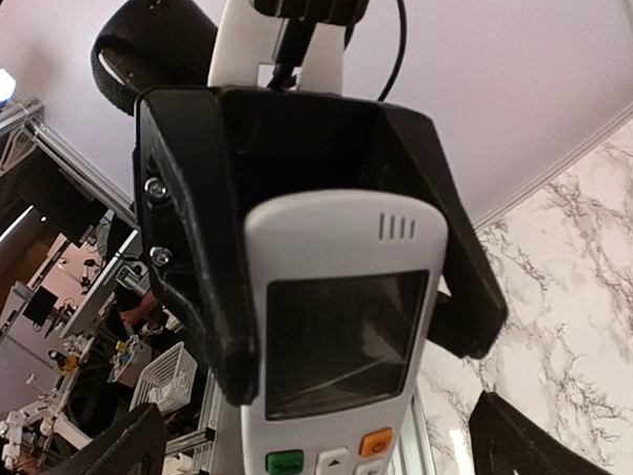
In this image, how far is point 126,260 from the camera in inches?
30.80

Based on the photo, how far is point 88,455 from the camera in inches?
2.31

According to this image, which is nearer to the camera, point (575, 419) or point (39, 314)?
point (575, 419)

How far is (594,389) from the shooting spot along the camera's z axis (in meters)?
0.308

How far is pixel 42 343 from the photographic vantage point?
2.660 m

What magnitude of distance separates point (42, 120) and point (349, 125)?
69.9 cm

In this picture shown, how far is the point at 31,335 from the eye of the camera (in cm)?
260.1

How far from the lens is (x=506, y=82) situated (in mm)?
530

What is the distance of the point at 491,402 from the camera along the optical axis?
0.085 m

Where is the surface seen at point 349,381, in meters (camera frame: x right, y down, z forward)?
(0.007, 0.033, 0.078)

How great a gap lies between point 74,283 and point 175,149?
379.3 centimetres

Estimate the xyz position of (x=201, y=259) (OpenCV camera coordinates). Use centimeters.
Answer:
(-1.9, 0.4, 6.0)

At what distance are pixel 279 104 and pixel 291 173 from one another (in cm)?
2.5

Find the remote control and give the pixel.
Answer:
(340, 338)

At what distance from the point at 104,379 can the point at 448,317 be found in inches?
126.08

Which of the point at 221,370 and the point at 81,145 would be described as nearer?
the point at 221,370

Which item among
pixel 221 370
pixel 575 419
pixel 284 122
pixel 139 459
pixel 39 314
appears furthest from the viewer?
pixel 39 314

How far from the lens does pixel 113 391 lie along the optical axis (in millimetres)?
2410
